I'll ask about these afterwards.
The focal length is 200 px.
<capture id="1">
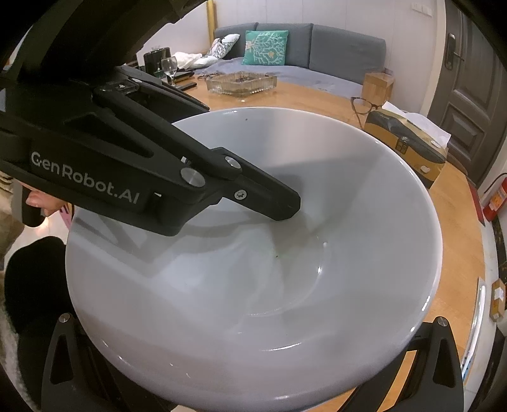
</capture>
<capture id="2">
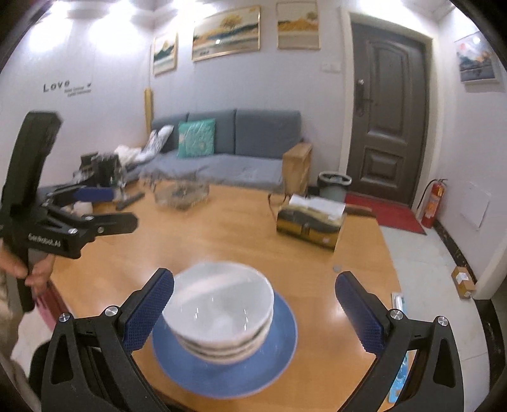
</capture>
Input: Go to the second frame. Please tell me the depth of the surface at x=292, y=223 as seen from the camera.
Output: Depth: 432 mm.
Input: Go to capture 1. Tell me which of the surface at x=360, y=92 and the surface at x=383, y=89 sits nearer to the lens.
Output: Going with the surface at x=383, y=89.
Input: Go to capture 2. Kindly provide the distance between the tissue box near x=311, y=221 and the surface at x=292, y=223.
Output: roughly 42 mm
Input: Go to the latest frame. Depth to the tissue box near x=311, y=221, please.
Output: I'd say 424 mm.
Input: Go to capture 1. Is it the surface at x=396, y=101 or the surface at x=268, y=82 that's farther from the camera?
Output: The surface at x=396, y=101 is farther.
